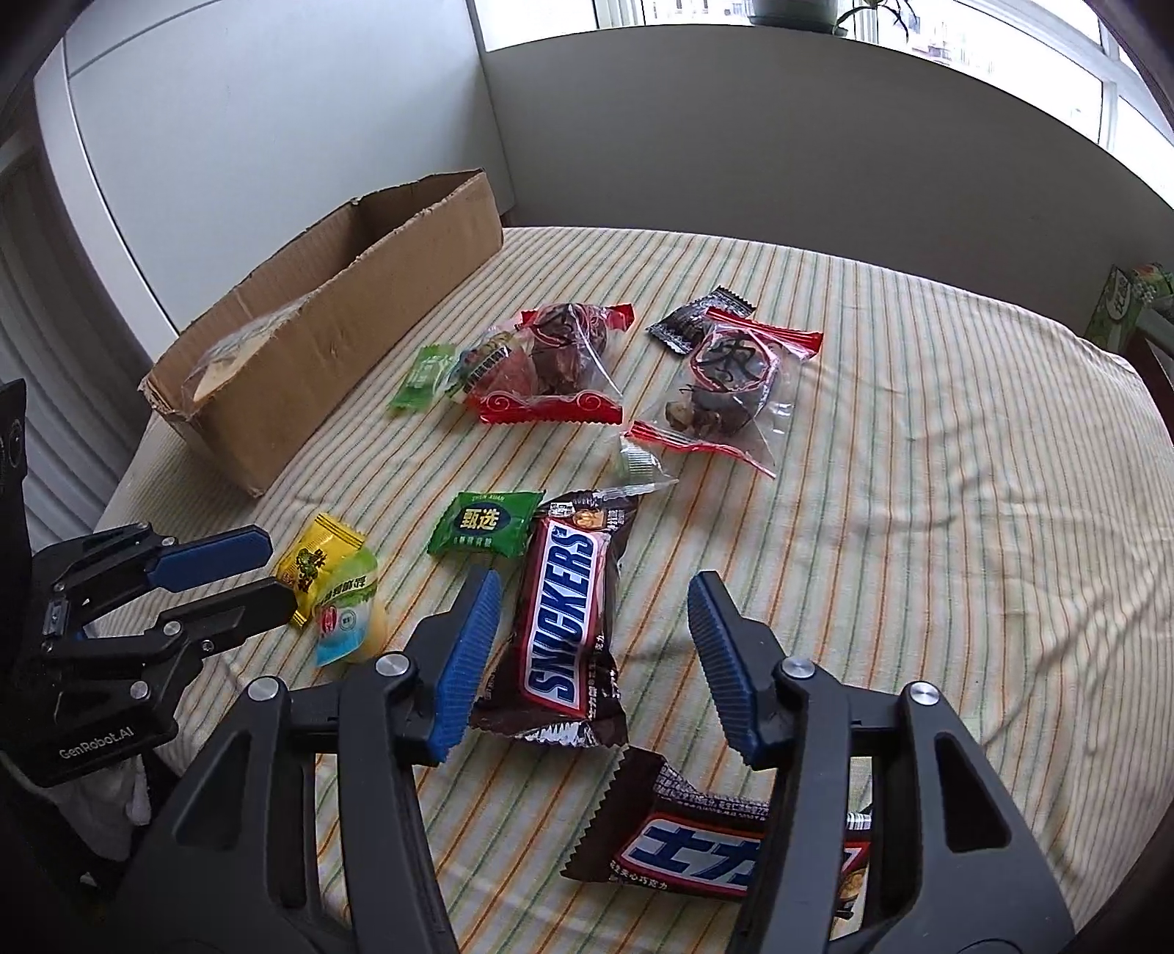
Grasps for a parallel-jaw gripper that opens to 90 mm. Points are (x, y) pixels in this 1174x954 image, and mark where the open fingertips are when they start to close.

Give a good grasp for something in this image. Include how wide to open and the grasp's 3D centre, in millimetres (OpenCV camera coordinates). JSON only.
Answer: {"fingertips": [[448, 354], [625, 350]], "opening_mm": 88, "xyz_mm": [-26, -52, 204]}

